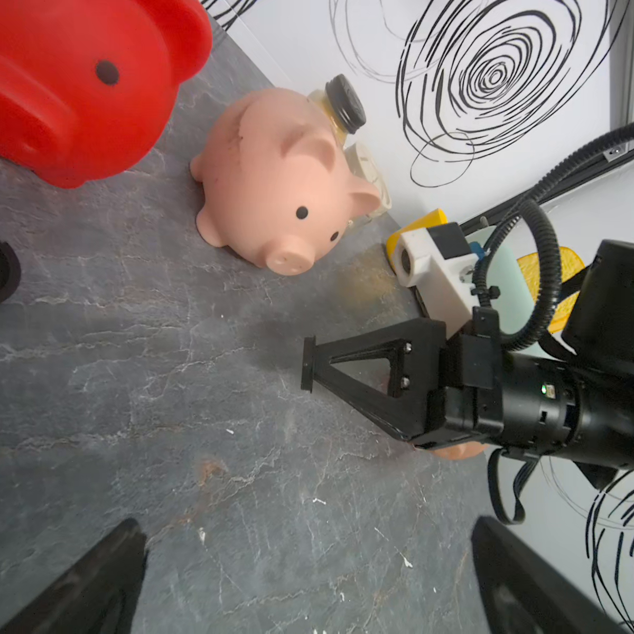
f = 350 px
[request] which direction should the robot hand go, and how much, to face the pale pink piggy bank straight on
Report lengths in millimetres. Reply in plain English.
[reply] 13 mm to the left and 56 mm up, roughly.
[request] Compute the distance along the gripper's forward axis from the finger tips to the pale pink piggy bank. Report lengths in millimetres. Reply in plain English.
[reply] Roughly 157 mm.
